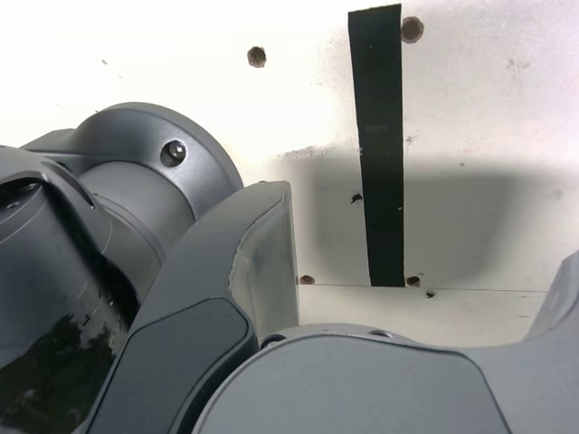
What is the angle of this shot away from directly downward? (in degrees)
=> 37°.
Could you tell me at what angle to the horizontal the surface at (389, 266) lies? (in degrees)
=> 0°.
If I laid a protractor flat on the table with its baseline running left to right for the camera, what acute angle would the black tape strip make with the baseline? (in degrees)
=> 79°.
